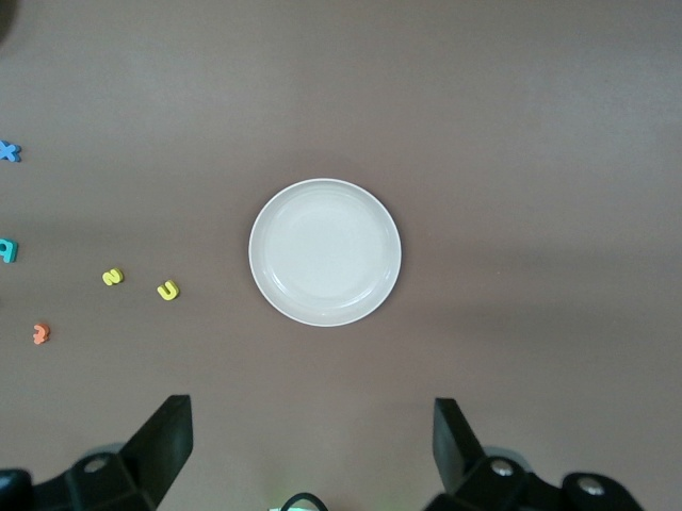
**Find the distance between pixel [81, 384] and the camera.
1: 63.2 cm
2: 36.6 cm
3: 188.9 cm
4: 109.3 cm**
1

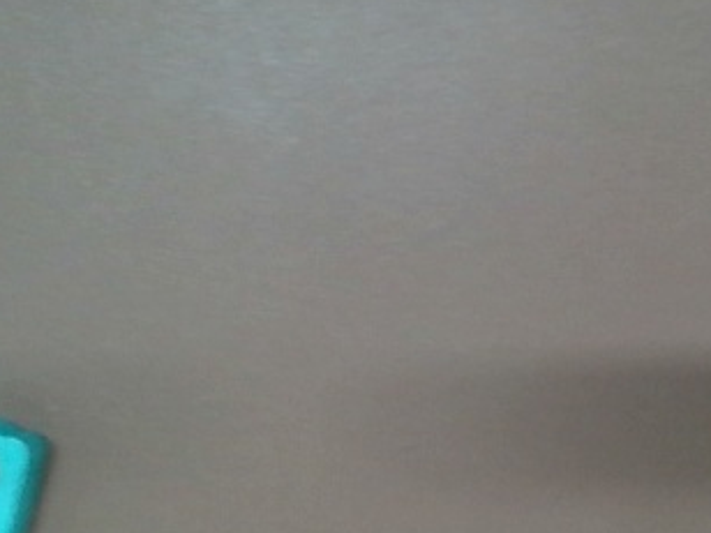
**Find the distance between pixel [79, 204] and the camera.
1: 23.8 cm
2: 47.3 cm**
1

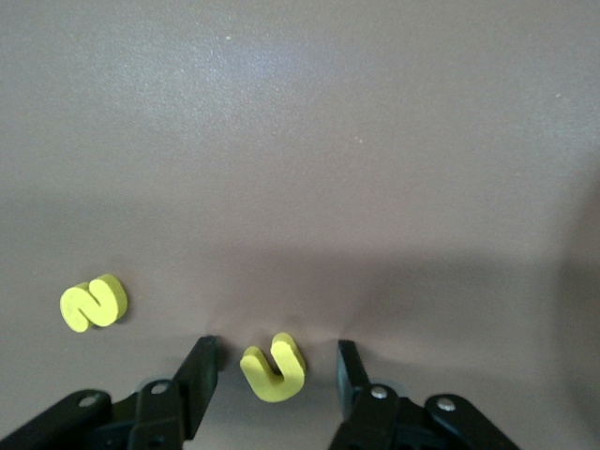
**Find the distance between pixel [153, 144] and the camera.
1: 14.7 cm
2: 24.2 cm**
1

